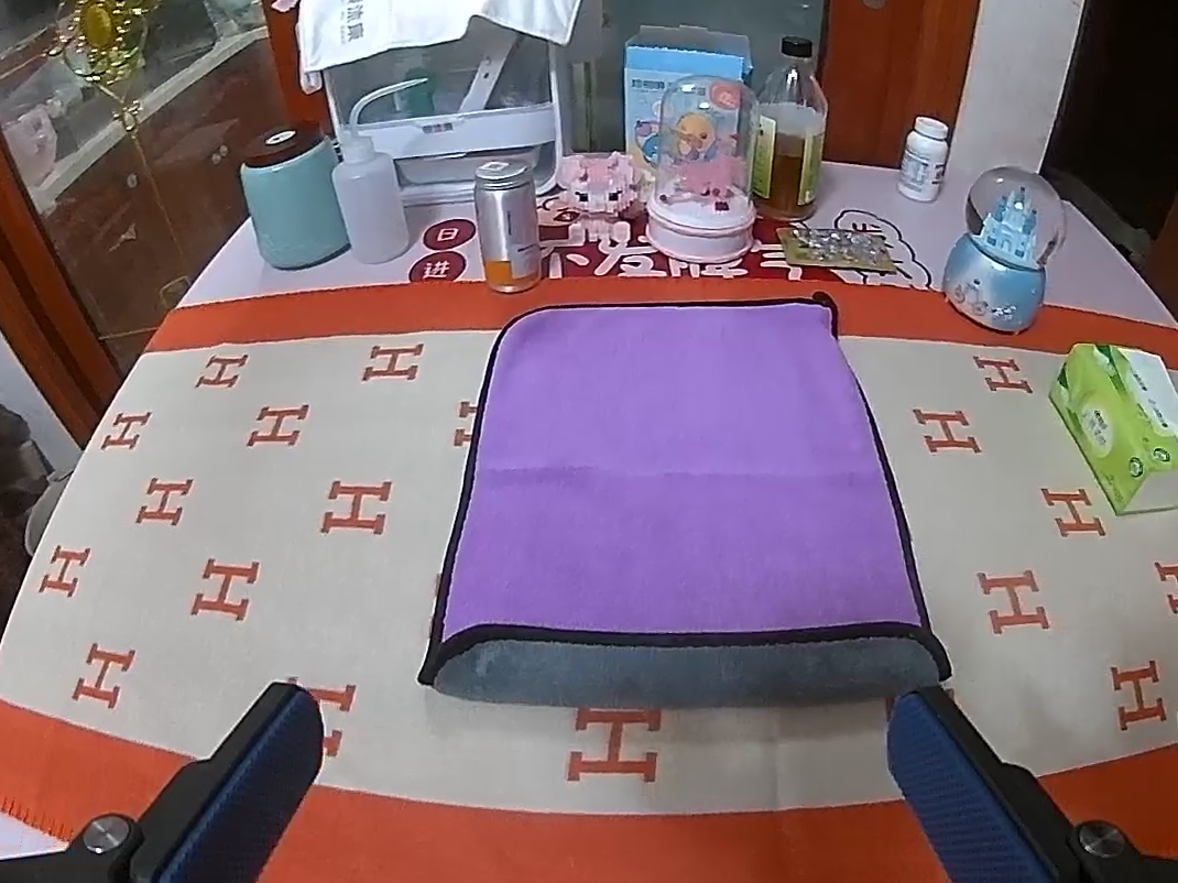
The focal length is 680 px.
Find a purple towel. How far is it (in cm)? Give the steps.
Position in the image: (678, 476)
Edge pixels: (463, 498), (893, 484)
Size in pixels = sqrt((893 - 463)^2 + (498 - 484)^2) = 430 px
True size ≈ 29.2 cm
Distance = focal length * true size / size in pixels = 680 * 29.2 / 430 = 46.2 cm
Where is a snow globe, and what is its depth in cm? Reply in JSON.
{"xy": [697, 208], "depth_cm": 58.8}
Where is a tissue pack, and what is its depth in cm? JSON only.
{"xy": [1143, 442], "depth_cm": 38.7}
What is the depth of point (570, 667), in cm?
34.9
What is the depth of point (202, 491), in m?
0.459
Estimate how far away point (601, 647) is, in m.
0.354
